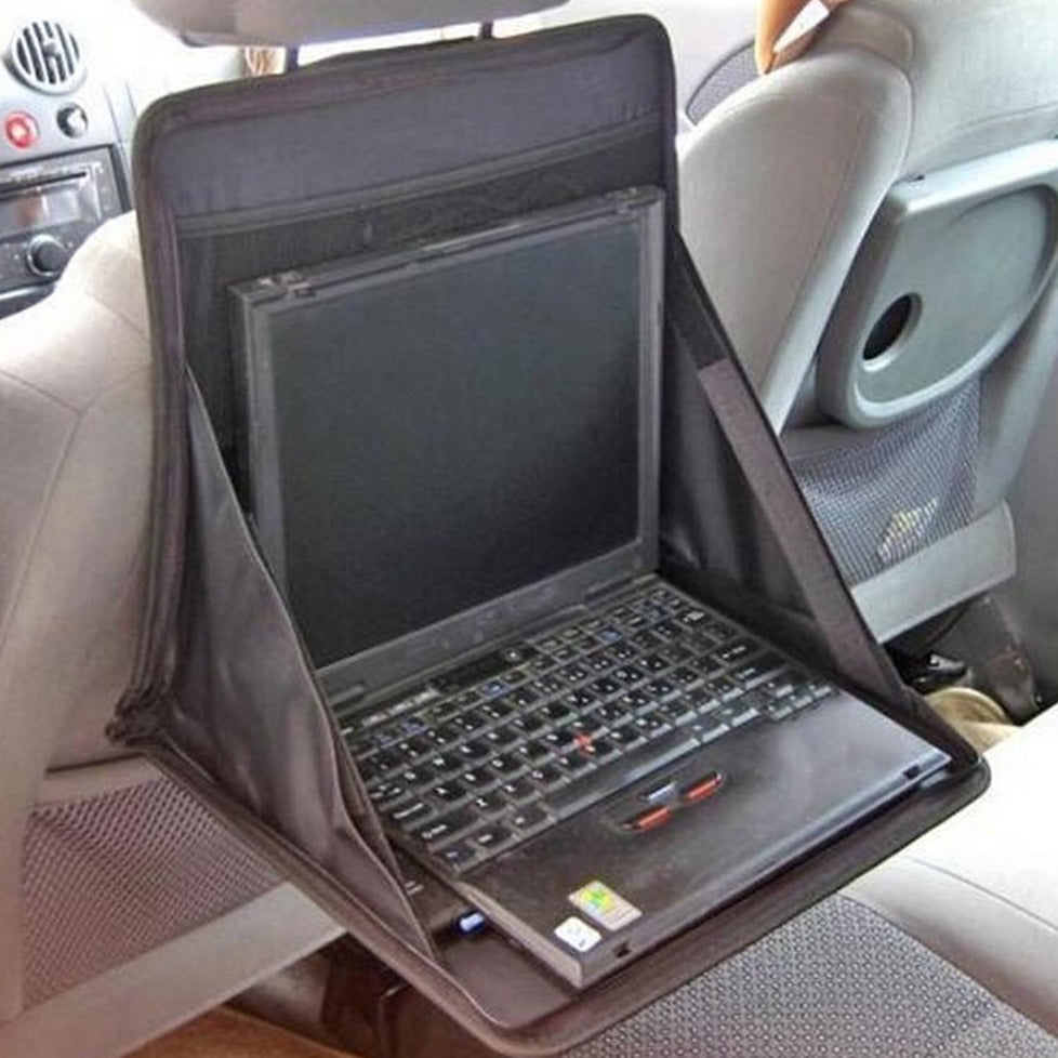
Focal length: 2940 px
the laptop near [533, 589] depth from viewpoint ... 1.68 meters.
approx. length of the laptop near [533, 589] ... 0.40 meters.
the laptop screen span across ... 0.27 meters.
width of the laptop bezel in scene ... 0.29 meters.
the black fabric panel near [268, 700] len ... 0.31 meters.
